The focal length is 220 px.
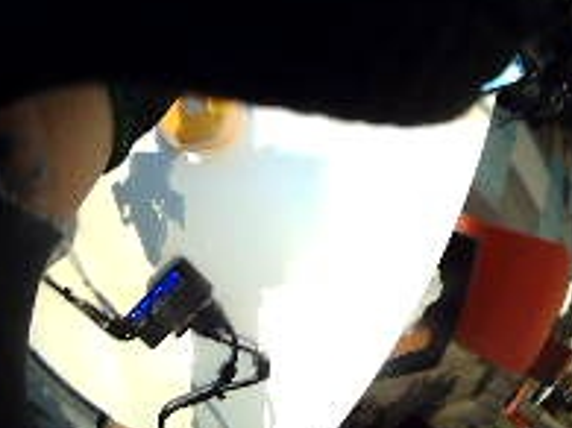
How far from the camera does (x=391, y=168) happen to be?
18.9 cm

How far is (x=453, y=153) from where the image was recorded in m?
0.196

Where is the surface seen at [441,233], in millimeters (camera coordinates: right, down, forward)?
(167, 20, 201)

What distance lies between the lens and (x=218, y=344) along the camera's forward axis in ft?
0.624

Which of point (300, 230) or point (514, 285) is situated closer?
point (300, 230)

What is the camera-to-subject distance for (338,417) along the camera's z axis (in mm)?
213

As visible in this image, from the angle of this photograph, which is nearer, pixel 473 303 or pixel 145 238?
pixel 145 238

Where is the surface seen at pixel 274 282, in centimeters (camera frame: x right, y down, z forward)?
(-1.1, 5.9, 18.8)

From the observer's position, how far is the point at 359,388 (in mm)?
209

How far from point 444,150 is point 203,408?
405 millimetres

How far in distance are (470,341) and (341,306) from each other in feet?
1.771

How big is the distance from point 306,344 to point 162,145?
0.732 ft

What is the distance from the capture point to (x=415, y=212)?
0.641 ft

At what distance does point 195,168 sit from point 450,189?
0.826 ft

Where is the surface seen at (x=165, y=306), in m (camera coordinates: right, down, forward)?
(-0.102, 0.073, 0.167)

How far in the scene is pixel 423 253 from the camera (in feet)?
0.658

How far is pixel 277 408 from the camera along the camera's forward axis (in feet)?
0.675

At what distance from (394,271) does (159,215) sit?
22.1cm

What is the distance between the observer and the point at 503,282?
14.59 inches

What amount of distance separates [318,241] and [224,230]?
0.258 feet

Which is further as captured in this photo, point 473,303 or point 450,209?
point 473,303
